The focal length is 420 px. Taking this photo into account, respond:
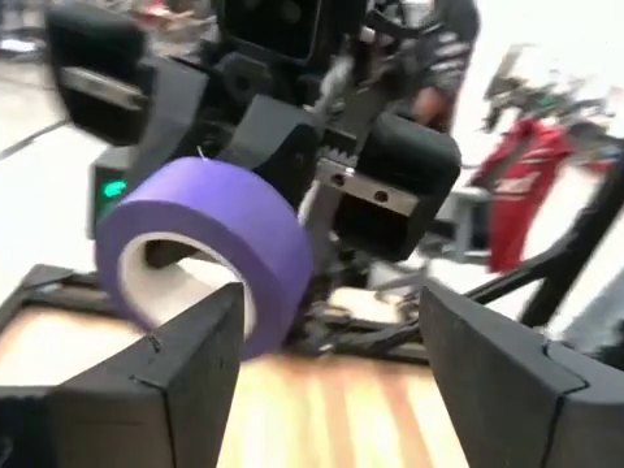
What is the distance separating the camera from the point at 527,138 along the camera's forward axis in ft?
7.69

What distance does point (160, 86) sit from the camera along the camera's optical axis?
0.549 feet

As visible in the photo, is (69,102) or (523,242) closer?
(69,102)

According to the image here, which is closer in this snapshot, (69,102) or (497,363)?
(497,363)

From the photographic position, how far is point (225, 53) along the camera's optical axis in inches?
7.50

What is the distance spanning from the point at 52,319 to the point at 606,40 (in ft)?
16.15

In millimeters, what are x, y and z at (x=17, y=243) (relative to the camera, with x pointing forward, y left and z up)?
(1968, 1426, -47)

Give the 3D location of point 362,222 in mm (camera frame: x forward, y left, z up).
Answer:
(206, -24, 5)

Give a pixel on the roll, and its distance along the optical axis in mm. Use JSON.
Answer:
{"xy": [203, 241], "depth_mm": 108}

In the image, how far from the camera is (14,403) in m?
0.03

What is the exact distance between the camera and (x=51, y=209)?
2320 mm

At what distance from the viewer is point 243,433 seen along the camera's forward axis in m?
0.48

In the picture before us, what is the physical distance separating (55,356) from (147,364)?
0.53 meters

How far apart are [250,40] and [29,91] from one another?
4.57 meters

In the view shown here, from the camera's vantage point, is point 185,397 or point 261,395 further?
point 261,395

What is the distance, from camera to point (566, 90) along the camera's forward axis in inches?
159.96

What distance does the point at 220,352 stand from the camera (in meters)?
0.08
